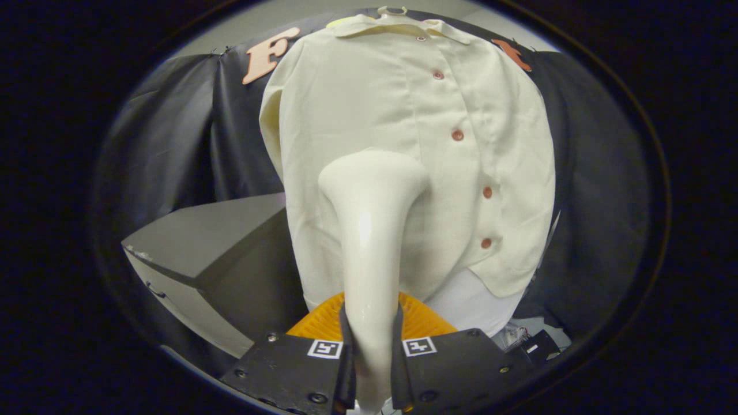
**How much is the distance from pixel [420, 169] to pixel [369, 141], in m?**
0.062

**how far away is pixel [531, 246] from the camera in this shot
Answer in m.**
0.208

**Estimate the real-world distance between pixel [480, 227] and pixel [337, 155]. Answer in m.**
0.195

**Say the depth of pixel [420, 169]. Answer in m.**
0.178

